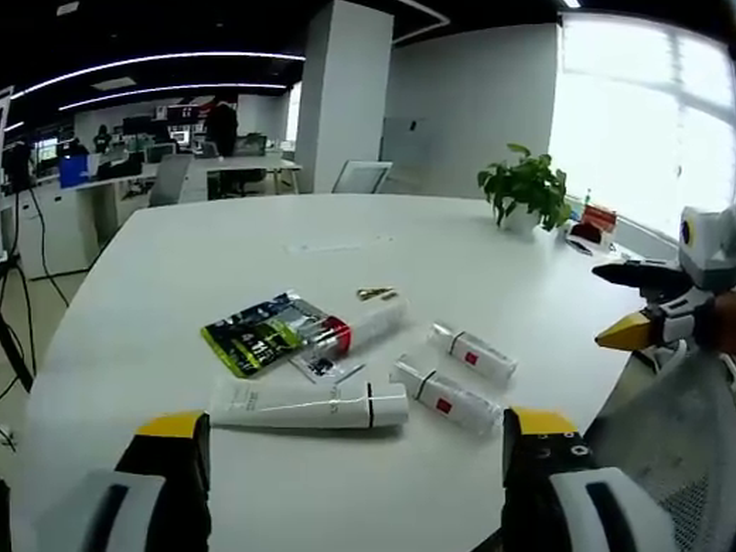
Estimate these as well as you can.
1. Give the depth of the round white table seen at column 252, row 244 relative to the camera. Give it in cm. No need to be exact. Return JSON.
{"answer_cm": 63}
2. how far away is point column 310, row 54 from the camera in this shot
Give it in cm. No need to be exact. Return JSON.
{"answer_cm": 256}
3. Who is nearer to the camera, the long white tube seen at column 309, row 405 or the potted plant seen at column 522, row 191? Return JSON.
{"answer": "long white tube"}
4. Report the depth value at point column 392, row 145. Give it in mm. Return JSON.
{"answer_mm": 3755}
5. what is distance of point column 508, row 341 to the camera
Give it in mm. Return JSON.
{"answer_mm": 406}
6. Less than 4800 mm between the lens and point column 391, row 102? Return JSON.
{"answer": true}
